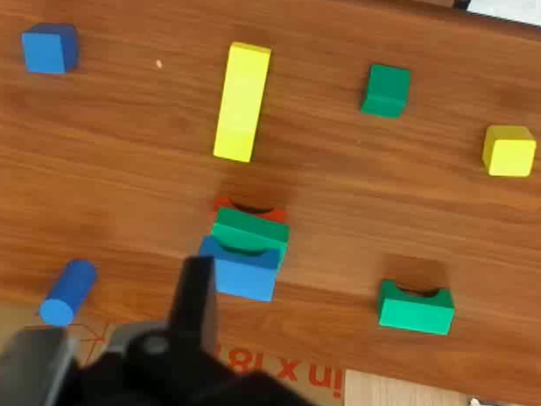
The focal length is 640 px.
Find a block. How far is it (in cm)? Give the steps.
Location: (246, 67)
Opposite edges: (229, 158), (251, 45)
Apparent size = sqrt((251 - 229)^2 + (158 - 45)^2) = 115 px
True size: about 9.0 cm
Distance from the camera = focal length * true size / apparent size = 640 * 9.0 / 115 = 50.1 cm
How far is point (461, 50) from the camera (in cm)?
46.4
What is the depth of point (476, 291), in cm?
56.1
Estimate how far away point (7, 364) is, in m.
0.105
